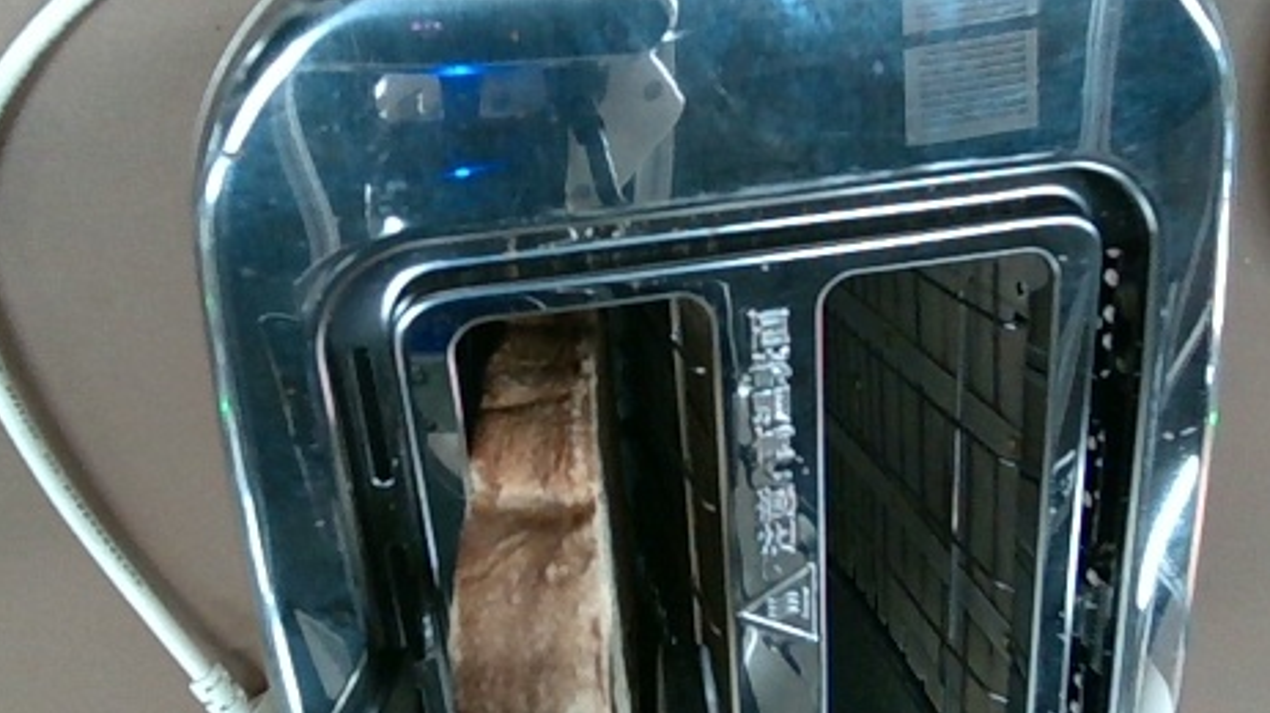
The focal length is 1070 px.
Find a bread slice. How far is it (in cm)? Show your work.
Position in the image: (538, 665)
Endpoints: (450, 646), (622, 630)
Size in pixels = √((622 - 450)² + (646 - 630)²) = 173 px
Physical size ≈ 2.1 cm
Depth = focal length · physical size / size in pixels = 1070 · 2.1 / 173 = 13.0 cm
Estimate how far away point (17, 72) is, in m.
0.29
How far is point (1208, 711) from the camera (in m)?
0.44
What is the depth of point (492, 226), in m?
0.14
